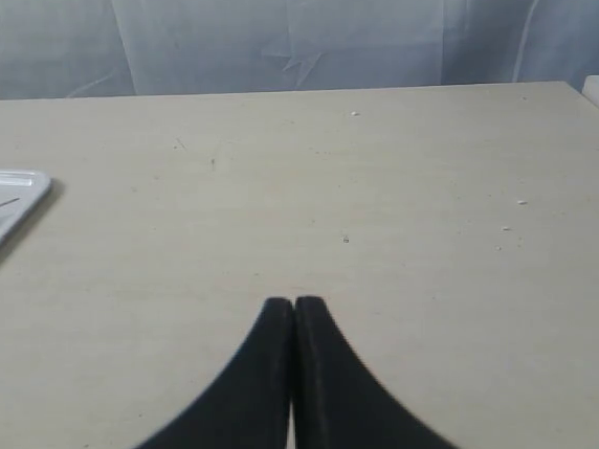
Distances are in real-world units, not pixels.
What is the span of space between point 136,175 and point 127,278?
0.153 metres

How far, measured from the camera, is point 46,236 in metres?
0.436

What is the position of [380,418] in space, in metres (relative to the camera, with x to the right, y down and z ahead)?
(0.011, 0.026, 0.073)

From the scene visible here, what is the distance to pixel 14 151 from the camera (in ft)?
1.822

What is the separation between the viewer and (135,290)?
38.2 centimetres

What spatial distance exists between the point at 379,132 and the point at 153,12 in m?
0.392

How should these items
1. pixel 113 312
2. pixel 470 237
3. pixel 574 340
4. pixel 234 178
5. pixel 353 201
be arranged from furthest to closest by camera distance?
1. pixel 234 178
2. pixel 353 201
3. pixel 470 237
4. pixel 113 312
5. pixel 574 340

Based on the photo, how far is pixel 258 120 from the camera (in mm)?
605

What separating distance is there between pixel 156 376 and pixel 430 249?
0.733 feet

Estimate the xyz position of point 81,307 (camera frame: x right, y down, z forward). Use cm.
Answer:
(-15.4, 5.8, 36.9)

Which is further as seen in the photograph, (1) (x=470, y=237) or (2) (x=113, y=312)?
(1) (x=470, y=237)

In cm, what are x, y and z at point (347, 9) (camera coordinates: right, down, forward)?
(6.7, -30.4, 71.9)

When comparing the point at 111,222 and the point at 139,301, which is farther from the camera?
the point at 111,222

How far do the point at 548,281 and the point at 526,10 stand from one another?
1.650 ft

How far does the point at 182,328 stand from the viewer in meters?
0.352

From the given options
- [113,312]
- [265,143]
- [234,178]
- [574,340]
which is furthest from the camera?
[265,143]

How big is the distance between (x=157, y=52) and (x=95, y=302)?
0.510m

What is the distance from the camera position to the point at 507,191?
18.74 inches

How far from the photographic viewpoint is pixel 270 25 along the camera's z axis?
0.734 m

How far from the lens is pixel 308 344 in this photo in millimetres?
95

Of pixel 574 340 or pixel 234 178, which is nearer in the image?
pixel 574 340

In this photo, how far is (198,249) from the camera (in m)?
0.417

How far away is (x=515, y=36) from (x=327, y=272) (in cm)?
55.4
